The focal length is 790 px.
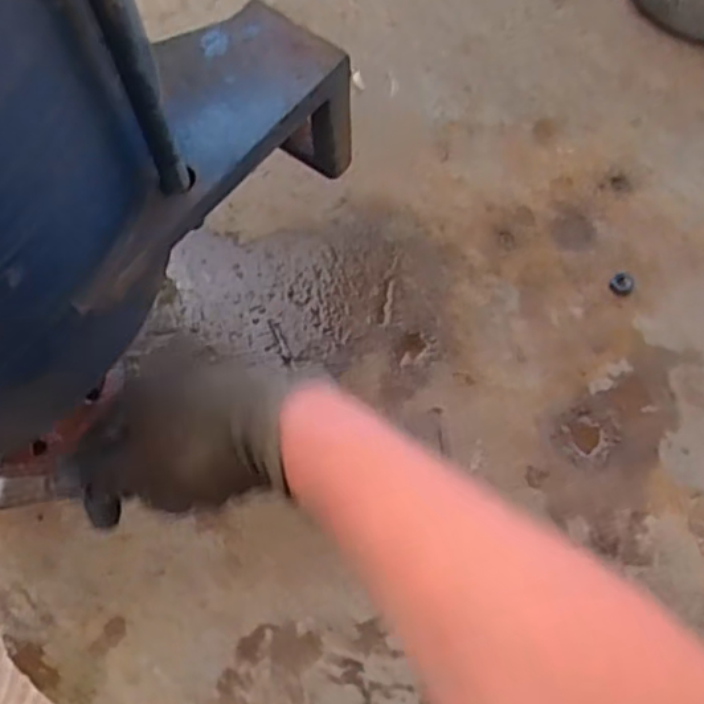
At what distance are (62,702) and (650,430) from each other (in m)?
0.618

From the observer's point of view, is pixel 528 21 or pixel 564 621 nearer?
pixel 564 621

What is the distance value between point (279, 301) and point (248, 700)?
1.298 ft

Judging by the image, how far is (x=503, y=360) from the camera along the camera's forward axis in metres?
0.842

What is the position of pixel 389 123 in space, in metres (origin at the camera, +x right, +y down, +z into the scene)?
(0.047, -0.285, 0.969)

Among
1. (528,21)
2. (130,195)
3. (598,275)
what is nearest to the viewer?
(130,195)

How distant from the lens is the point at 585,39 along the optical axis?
103.2 cm

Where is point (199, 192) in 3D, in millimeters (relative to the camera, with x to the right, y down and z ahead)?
(-90, -95, 466)

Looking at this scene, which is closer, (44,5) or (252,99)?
(44,5)

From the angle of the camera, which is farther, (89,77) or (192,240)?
(192,240)

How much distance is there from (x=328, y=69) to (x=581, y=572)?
33.6 cm

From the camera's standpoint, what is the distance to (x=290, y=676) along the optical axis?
0.722 meters

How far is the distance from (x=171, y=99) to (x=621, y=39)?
766 mm

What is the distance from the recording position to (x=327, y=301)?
2.828 ft

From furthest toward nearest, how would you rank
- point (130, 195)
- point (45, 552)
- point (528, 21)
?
point (528, 21) > point (45, 552) > point (130, 195)

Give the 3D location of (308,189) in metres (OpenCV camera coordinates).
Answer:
(-0.050, -0.192, 0.925)

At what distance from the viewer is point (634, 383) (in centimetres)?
82.5

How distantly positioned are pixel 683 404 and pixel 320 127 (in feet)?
1.666

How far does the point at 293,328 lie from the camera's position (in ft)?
2.800

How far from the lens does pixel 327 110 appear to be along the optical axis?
52.1cm

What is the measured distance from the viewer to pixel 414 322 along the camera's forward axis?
84.9 centimetres

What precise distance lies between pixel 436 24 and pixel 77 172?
0.769 m

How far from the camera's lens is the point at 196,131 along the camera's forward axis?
1.573 ft
